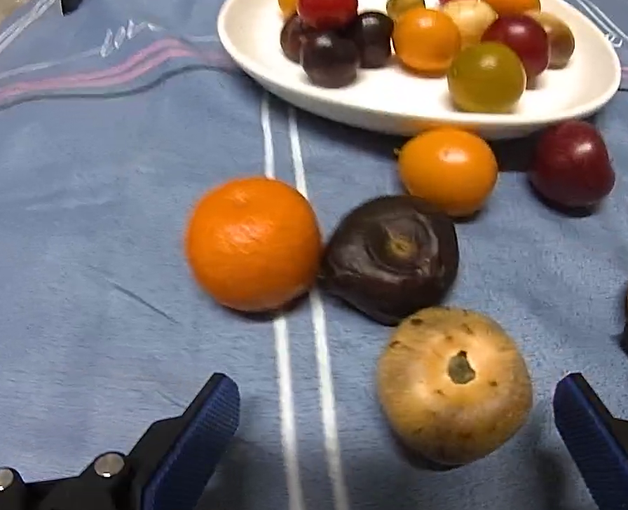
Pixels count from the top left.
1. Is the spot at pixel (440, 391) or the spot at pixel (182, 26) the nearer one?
the spot at pixel (440, 391)
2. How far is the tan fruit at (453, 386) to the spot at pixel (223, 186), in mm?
about 94 mm
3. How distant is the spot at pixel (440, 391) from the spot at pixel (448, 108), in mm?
about 158 mm
